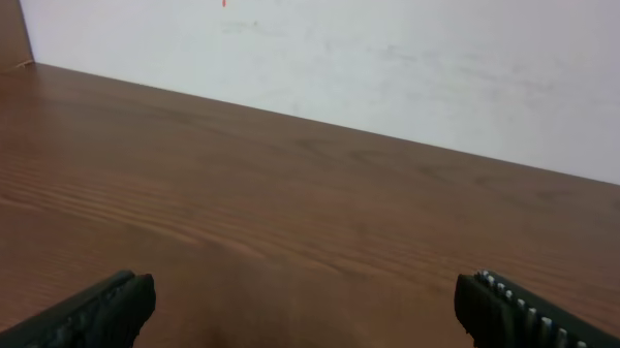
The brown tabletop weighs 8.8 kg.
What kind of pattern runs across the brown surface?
Wood grain

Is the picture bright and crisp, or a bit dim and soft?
A bit dim and soft

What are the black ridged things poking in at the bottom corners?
They are the fingers of the gripper.

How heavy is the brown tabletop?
8.8 kg

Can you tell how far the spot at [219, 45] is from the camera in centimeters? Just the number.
59.1

